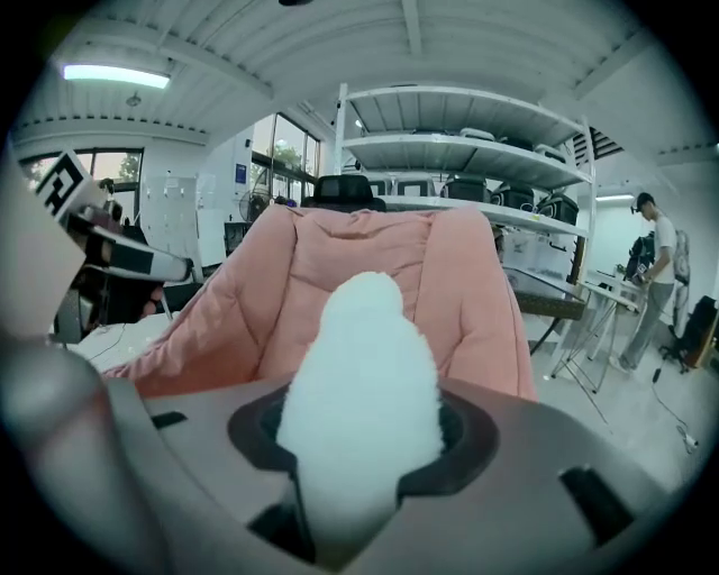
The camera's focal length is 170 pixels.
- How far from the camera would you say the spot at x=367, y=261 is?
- About 40.8cm
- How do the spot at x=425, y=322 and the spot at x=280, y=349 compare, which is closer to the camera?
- The spot at x=425, y=322
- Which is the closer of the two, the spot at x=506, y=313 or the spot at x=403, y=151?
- The spot at x=506, y=313
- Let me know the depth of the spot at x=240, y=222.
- About 329.7cm
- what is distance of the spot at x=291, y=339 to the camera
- About 40.5cm
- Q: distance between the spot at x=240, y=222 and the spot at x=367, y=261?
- About 427.7cm
